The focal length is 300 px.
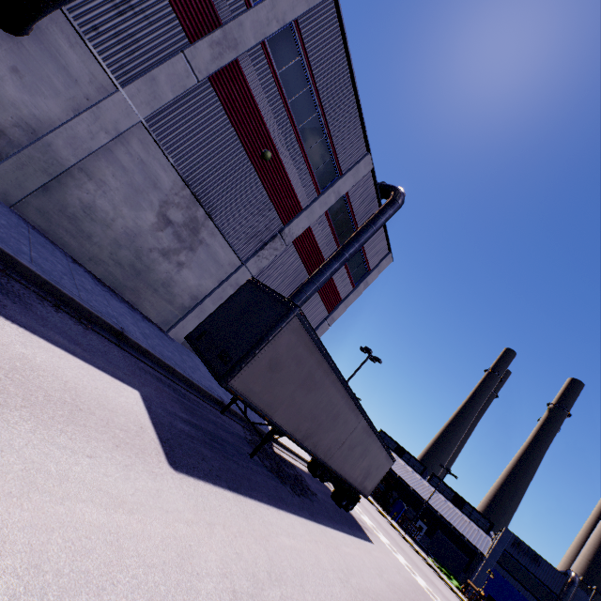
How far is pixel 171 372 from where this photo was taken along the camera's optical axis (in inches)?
381

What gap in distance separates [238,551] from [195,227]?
37.9 ft

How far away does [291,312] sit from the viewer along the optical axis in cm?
815

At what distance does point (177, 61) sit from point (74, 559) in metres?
13.0

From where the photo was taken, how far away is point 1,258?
6070 mm

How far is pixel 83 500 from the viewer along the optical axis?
3105 millimetres

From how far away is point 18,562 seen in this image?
221 cm

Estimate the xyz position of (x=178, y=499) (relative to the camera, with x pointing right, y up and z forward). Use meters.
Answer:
(-1.83, -2.99, 4.53)

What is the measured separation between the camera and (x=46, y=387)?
13.5 feet

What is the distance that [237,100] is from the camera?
12.1 metres

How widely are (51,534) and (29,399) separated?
1790mm

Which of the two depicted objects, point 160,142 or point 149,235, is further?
point 149,235

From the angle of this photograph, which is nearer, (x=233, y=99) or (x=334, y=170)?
(x=233, y=99)

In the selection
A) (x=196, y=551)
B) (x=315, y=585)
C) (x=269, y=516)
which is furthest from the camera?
(x=269, y=516)

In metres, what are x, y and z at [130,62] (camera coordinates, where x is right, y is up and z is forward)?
(-5.45, 7.62, 9.62)

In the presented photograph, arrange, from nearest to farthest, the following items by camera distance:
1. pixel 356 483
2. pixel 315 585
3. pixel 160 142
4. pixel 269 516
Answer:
pixel 315 585 → pixel 269 516 → pixel 160 142 → pixel 356 483

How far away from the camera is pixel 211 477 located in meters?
6.07

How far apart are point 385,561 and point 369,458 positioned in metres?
4.33

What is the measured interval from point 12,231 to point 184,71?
7582 mm

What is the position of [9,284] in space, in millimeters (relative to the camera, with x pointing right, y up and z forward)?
(-5527, 313, 5715)

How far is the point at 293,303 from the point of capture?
8359mm

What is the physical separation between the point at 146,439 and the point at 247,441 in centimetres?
649

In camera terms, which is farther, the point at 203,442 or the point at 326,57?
the point at 326,57
